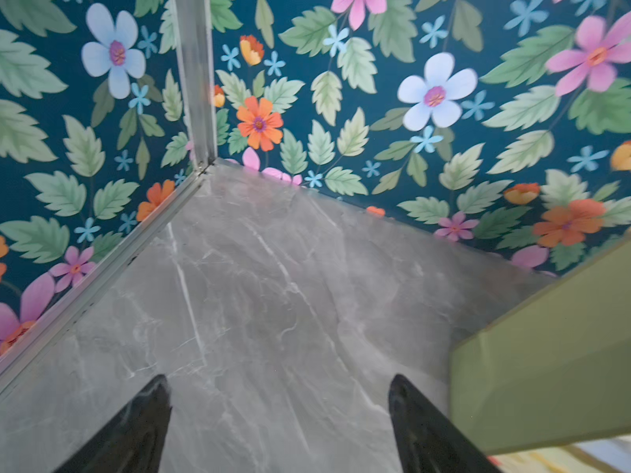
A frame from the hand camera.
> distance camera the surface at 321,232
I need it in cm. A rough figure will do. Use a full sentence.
The surface at 321,232 lies at roughly 42 cm from the camera.
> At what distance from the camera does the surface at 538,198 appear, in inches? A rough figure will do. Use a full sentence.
Looking through the camera, the surface at 538,198 is about 17 in away.
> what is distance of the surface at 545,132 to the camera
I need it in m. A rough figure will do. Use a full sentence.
From the lens, the surface at 545,132 is about 0.38 m away.
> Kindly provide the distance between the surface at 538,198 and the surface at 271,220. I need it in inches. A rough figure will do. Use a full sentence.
The distance from the surface at 538,198 to the surface at 271,220 is 16 in.
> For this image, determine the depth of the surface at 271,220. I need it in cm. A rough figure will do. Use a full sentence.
The surface at 271,220 is at a depth of 42 cm.
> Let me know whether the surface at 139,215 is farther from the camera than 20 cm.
Yes.
